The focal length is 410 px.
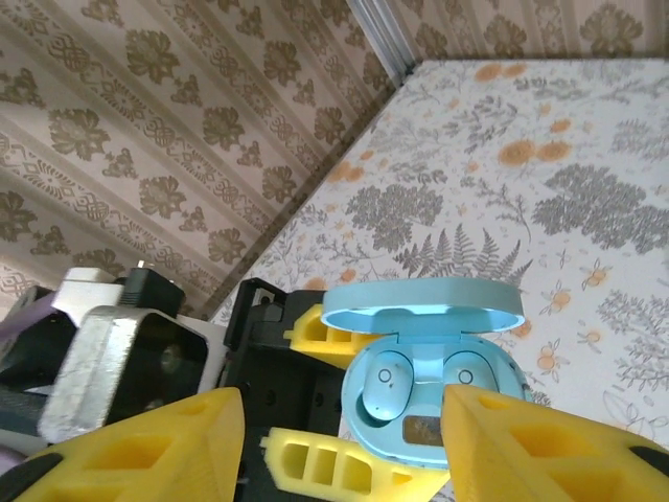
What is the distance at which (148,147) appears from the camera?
58.4 cm

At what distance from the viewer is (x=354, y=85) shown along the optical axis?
0.74 m

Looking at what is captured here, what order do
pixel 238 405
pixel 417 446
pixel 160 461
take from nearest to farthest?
pixel 160 461 < pixel 238 405 < pixel 417 446

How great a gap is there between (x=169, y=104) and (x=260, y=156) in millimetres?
162

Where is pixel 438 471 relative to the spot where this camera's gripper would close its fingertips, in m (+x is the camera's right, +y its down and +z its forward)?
(0.030, 0.033, 0.034)

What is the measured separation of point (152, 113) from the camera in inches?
22.47

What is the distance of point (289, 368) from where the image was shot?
187 mm

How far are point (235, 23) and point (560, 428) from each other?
663 millimetres

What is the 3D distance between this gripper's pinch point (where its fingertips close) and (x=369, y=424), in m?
0.04

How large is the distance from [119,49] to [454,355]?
588 millimetres

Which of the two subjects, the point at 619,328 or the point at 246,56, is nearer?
the point at 619,328

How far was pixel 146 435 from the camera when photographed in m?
0.07

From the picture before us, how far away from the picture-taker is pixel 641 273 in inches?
13.33

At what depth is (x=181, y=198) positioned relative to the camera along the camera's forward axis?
634 millimetres

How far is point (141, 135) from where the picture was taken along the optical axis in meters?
0.57

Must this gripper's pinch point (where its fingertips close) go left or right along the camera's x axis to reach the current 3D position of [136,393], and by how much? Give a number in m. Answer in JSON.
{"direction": "left", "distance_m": 0.061}

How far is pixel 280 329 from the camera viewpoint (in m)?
0.17

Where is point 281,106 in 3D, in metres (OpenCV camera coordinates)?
(-0.093, -0.240, 0.677)

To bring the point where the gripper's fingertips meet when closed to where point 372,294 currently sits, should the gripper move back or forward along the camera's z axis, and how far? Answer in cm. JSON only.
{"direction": "forward", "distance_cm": 2.0}

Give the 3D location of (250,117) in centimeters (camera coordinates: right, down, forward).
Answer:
(-14.0, -21.3, 65.3)

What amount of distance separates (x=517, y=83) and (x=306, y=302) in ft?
1.70

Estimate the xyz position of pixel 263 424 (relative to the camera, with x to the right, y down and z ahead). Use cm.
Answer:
(-3.1, 7.3, 17.0)

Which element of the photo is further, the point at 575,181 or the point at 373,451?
the point at 575,181

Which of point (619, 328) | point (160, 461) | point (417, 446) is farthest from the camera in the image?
point (619, 328)

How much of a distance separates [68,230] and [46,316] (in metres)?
0.49

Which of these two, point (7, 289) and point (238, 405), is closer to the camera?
point (238, 405)

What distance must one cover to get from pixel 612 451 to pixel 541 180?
1.428 ft
